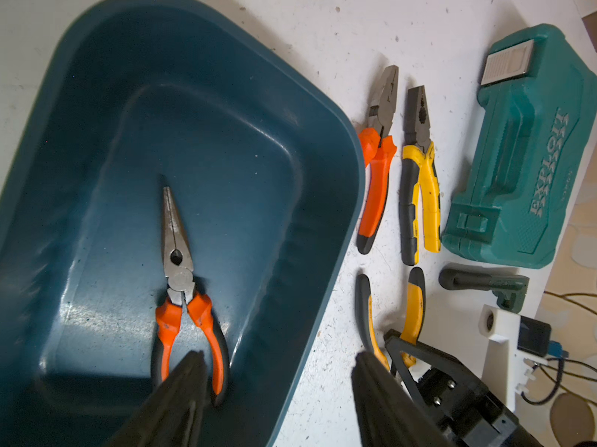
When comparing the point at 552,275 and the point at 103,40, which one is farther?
the point at 552,275

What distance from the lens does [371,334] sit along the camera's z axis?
11.10 inches

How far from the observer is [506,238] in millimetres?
302

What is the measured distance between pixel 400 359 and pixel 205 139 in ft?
0.918

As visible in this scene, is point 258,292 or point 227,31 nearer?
point 227,31

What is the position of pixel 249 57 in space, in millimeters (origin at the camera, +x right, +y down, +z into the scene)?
(-25, -79, 125)

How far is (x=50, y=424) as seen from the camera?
0.472 feet

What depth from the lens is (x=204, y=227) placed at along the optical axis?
0.595 feet

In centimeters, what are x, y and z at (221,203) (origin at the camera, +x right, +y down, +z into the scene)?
(-5.9, -1.4, 18.4)

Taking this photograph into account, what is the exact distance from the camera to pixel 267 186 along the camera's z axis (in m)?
0.199

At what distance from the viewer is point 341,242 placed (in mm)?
171

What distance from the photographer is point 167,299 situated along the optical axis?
0.554 feet

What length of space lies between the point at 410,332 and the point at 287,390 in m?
0.176

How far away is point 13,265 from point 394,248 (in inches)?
11.98

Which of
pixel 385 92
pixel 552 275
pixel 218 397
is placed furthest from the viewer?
pixel 552 275

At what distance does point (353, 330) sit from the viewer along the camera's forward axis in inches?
11.34

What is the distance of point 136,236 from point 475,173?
348 millimetres

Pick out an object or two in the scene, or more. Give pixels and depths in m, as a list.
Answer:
- orange-handled long-nose pliers (178, 267): 0.166 m
